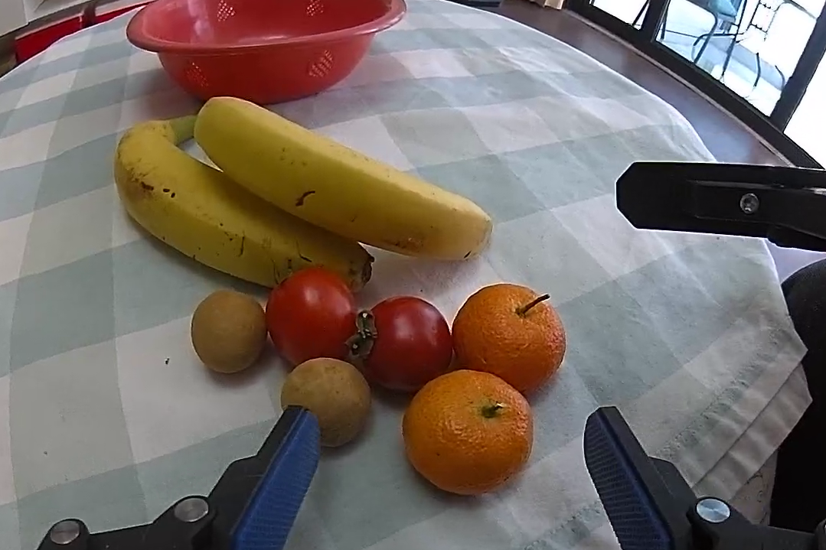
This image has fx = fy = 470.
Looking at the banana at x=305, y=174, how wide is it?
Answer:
28 mm.
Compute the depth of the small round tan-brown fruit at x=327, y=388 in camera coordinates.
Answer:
131 mm.
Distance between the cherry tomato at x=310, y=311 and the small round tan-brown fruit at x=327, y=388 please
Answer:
28 mm.
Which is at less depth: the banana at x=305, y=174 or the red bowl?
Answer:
The banana.
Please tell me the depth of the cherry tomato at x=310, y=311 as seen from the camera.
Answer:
146 mm.
